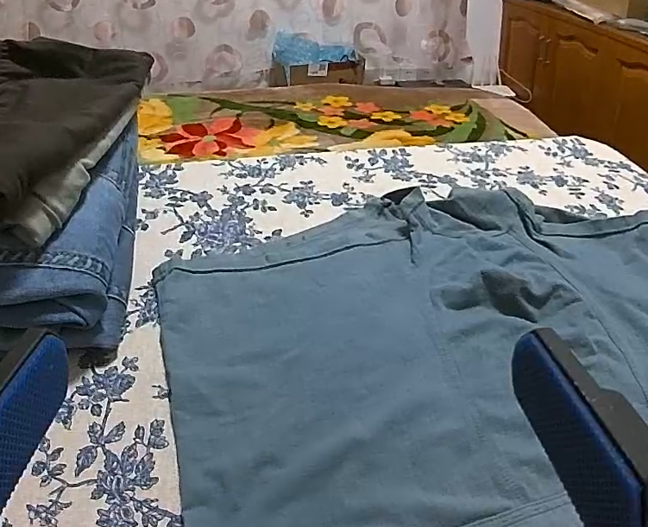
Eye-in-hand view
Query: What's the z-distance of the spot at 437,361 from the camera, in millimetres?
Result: 298 mm
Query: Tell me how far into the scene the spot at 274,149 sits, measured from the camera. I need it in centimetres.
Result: 116.0 cm
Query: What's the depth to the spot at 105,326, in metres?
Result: 0.288 m
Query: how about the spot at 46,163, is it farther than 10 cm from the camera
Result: yes
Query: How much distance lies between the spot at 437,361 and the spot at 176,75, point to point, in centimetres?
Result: 200.3 cm
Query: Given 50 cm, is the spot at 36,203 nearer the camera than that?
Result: yes
